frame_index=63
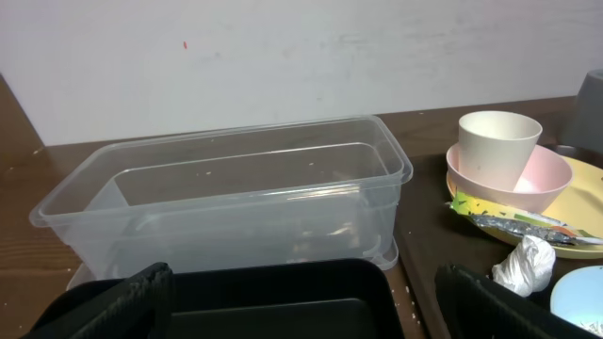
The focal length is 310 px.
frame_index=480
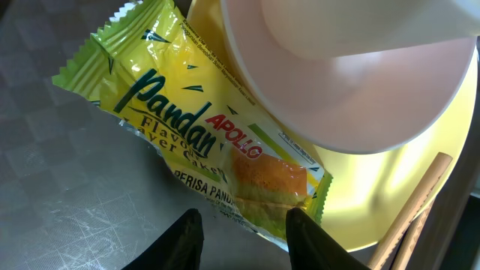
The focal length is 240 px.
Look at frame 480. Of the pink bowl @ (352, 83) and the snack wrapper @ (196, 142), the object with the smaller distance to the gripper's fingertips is the snack wrapper.
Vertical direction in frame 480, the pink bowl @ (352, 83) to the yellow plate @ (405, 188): down.
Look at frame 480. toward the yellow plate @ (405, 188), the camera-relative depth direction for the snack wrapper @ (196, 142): farther
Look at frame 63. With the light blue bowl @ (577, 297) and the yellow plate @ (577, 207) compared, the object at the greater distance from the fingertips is the yellow plate.
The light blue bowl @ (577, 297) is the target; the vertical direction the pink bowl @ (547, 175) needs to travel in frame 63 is down.
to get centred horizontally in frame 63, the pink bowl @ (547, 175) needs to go left.
